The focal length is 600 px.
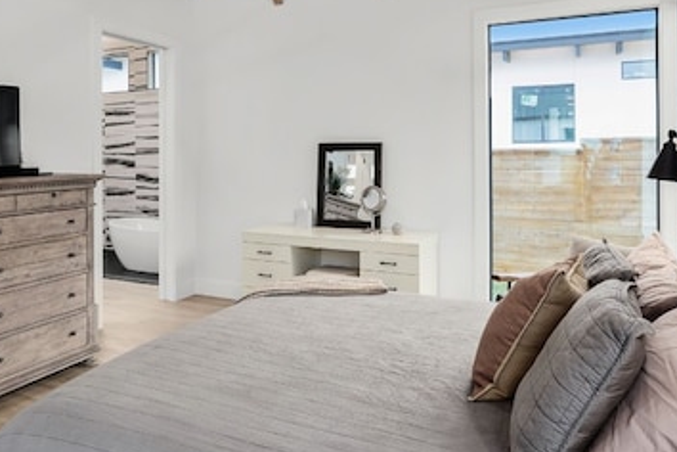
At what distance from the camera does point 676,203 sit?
383 centimetres

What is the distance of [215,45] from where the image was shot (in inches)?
202

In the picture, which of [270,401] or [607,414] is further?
[270,401]

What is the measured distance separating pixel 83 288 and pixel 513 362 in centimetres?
267

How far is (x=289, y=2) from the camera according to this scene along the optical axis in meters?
4.84

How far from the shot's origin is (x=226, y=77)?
5134 millimetres

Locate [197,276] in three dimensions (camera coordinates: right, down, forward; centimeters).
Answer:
(-126, 44, 539)

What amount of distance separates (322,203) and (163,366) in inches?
122

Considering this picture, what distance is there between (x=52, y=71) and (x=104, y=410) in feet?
9.66

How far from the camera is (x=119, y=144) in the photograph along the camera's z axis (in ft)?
22.4

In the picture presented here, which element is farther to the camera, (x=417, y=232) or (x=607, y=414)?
(x=417, y=232)

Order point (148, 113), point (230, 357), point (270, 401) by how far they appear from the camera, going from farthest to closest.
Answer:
point (148, 113)
point (230, 357)
point (270, 401)

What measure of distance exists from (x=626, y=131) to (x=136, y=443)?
3739mm

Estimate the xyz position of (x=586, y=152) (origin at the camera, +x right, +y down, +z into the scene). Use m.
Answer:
(1.68, -0.52, 4.19)

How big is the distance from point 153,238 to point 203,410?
454 cm

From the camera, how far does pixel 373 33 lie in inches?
180

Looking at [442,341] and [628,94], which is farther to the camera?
[628,94]

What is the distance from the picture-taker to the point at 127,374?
5.85ft

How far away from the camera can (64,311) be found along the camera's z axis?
3.38 meters

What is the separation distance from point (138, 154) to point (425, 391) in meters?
5.73

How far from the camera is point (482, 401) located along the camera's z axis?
170 centimetres

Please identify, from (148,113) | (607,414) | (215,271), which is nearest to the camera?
(607,414)

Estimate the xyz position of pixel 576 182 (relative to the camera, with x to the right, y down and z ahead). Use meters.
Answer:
(1.63, -0.31, 4.24)
